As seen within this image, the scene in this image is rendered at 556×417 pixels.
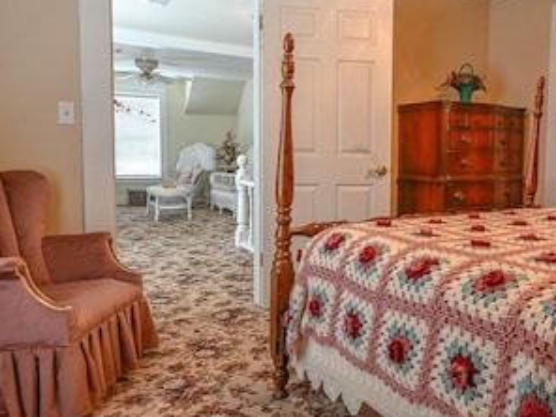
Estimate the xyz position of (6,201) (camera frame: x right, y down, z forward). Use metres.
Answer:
(-1.17, -0.05, 2.48)

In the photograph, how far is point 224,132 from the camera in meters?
9.46

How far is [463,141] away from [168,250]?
130 inches

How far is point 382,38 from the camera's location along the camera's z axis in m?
2.98

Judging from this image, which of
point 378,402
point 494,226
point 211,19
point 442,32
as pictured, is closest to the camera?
point 378,402

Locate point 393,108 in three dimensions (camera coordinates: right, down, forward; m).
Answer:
(0.94, -0.80, 3.53)

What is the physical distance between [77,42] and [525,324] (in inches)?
101

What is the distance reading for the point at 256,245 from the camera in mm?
3153

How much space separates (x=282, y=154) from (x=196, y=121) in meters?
7.57

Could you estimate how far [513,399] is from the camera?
95cm

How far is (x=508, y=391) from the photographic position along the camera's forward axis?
972 millimetres

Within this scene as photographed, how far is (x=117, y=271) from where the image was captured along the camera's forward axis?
8.55 ft

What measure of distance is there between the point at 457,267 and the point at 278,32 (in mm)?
2195

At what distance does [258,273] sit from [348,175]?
88 cm

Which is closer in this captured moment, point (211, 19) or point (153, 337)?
point (153, 337)

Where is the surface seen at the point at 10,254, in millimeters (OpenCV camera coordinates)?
(-1111, 187, 2387)

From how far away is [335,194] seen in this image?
10.1 ft

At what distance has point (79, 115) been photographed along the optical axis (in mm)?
2719

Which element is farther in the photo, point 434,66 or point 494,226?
point 434,66

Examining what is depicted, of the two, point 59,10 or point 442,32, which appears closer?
point 59,10

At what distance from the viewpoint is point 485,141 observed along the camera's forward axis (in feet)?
10.6

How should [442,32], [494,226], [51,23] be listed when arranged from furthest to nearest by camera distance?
[442,32], [51,23], [494,226]

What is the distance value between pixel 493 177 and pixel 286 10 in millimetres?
1927
